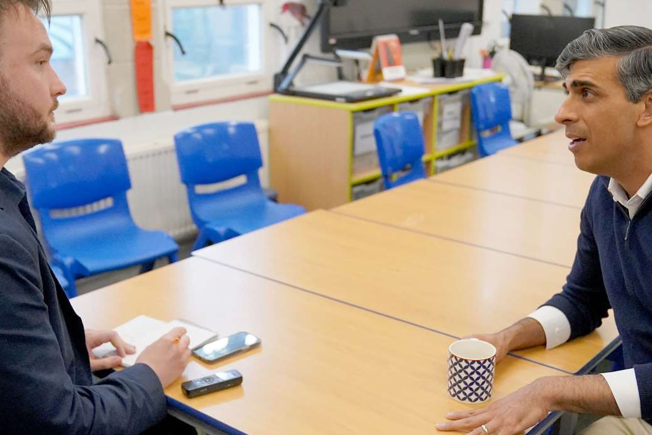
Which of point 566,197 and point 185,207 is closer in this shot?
point 566,197

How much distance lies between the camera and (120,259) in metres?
2.96

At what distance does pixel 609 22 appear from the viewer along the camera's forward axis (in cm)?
606

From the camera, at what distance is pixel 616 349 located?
182cm

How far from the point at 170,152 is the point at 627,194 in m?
2.79

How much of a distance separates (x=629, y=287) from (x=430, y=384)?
446 mm

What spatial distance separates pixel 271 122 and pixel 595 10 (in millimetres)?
3212

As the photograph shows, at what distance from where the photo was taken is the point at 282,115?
4386mm

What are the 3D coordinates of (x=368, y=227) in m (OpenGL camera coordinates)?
(0.14, -0.03, -2.57)

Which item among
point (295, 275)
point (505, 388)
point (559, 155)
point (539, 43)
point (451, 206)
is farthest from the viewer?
point (539, 43)

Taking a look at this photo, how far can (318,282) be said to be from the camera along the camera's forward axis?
210cm

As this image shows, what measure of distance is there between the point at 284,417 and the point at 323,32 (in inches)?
138

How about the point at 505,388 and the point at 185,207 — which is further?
the point at 185,207

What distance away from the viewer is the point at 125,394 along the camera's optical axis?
4.48 ft

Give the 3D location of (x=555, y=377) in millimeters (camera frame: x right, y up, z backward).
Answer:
(424, -296, -1456)

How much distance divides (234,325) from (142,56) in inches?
93.7

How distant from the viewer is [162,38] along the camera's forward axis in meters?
3.98

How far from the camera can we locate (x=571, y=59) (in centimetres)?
163

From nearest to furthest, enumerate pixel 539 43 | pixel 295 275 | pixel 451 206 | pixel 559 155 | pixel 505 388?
pixel 505 388 < pixel 295 275 < pixel 451 206 < pixel 559 155 < pixel 539 43

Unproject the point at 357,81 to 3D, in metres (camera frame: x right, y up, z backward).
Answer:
(0.20, 0.84, -4.96)

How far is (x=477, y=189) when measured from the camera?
3.06 meters

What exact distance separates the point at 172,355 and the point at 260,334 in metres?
0.29
